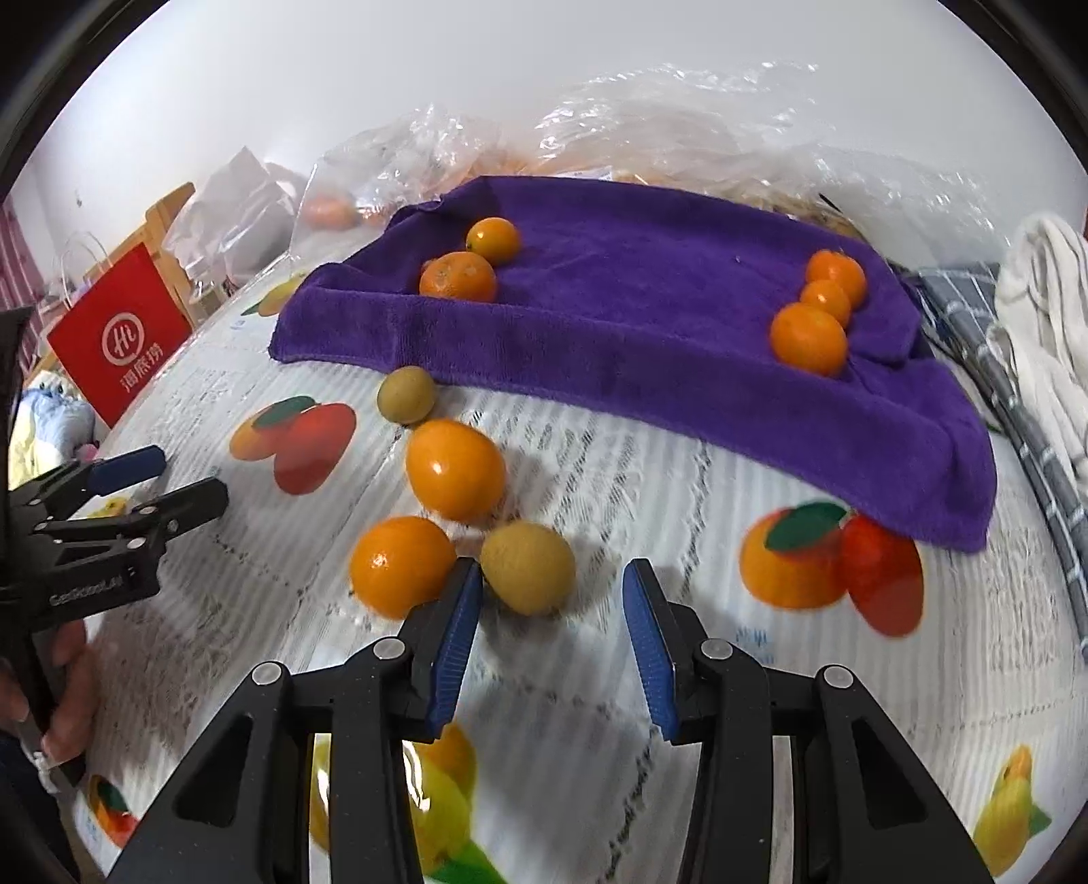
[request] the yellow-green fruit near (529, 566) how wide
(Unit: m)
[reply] 0.025 m
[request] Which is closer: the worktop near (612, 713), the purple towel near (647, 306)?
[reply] the worktop
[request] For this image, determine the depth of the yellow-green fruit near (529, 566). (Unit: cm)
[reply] 10.9 cm
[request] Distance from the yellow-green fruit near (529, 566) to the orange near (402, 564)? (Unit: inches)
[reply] 1.4 in
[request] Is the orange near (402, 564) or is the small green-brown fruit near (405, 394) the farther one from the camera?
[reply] the small green-brown fruit
